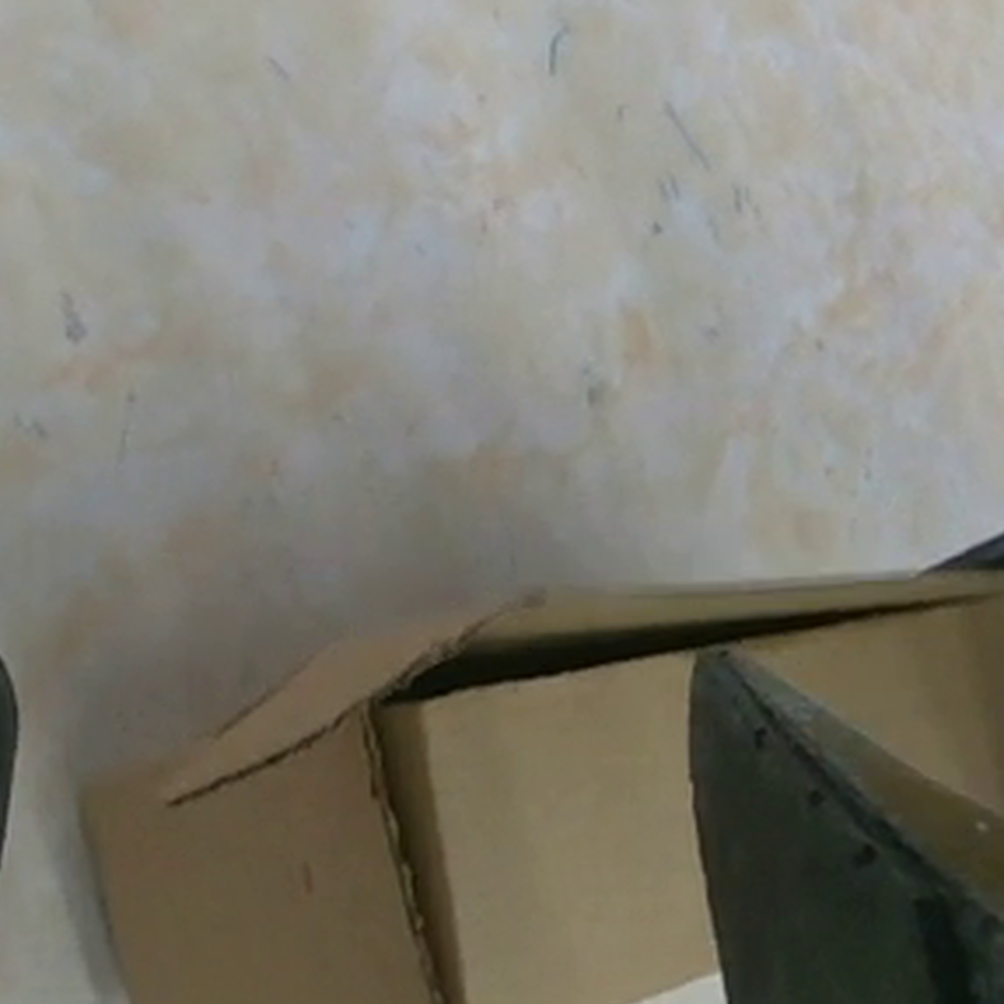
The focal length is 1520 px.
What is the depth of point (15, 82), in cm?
31.3
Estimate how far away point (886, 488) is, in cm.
48.0
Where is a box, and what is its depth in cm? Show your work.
Position in the image: (400, 865)
Opposite edges: (571, 591), (664, 989)
Size in the image = √((664 − 571)² + (989 − 591)²) = 409 px
True size ≈ 6.0 cm
Depth = focal length × true size / size in the image = 1520 × 6.0 / 409 = 22.3 cm
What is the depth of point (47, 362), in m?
0.303
